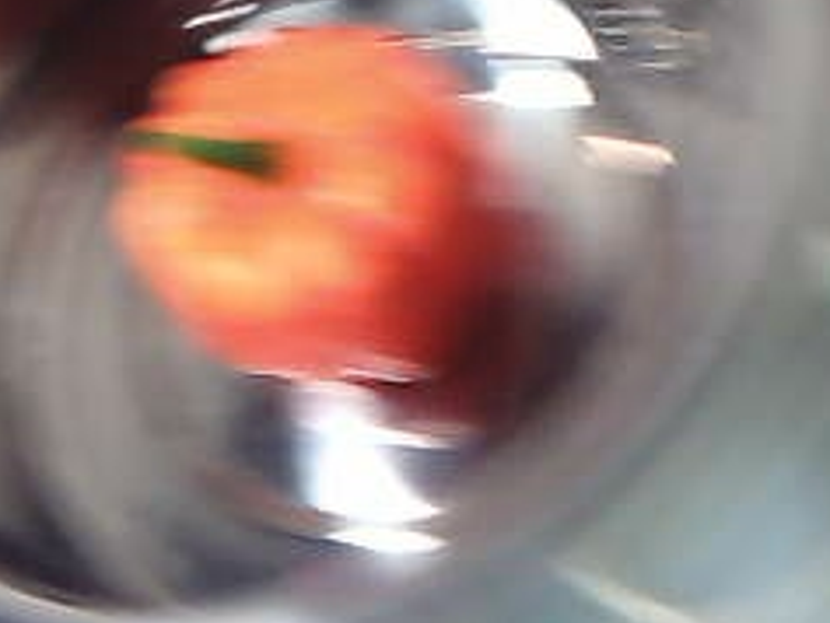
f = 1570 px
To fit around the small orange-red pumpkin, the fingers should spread eight centimetres.
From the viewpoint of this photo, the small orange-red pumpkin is thirty-two centimetres away.
